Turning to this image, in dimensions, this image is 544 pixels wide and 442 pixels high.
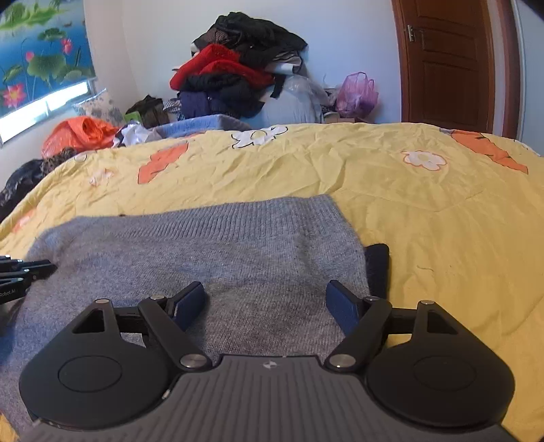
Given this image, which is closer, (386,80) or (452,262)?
(452,262)

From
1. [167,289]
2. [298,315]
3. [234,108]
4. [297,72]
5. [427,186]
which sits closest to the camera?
[298,315]

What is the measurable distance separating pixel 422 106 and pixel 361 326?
7.021ft

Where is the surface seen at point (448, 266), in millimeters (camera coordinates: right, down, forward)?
(129, 28, 146)

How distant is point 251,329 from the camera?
0.119 metres

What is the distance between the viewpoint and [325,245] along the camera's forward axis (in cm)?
15.8

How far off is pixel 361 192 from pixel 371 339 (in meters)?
0.197

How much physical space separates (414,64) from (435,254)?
2.013 meters

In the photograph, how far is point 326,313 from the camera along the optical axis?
0.391ft

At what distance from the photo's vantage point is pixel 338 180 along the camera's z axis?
0.870ft

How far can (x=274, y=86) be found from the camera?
149.6 centimetres

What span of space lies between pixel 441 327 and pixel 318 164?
0.853ft

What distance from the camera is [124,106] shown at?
85.11 inches

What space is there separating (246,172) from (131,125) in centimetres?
61.0

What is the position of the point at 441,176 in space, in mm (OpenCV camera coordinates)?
(199, -58, 238)

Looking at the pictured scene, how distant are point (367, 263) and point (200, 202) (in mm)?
205

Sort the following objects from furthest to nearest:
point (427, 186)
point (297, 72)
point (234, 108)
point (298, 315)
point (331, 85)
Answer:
point (331, 85), point (297, 72), point (234, 108), point (427, 186), point (298, 315)

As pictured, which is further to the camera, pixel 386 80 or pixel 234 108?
pixel 386 80

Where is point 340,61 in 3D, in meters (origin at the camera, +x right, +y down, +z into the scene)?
(0.564, -1.303, 1.625)

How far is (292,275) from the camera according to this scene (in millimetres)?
143

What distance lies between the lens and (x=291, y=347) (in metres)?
0.110

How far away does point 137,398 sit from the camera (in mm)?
40
